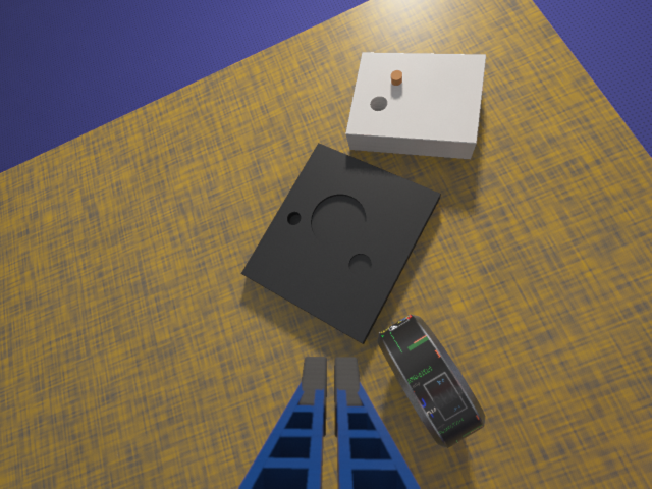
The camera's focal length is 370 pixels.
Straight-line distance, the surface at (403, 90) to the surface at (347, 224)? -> 13.4 cm
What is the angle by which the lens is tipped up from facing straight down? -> 19 deg
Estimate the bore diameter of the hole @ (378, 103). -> 1.6 cm
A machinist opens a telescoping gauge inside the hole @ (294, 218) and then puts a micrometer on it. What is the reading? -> 1.3 cm
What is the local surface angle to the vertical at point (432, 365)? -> 79 deg
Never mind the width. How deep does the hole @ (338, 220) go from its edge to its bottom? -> 0.3 cm
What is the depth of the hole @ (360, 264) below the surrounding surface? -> 0.3 cm
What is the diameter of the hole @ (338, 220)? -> 5.1 cm
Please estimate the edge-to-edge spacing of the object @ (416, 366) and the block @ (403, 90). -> 15.3 cm
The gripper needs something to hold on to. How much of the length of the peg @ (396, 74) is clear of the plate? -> 0.8 cm
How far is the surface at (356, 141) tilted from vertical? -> 0 deg
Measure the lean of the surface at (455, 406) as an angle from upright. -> 64 deg
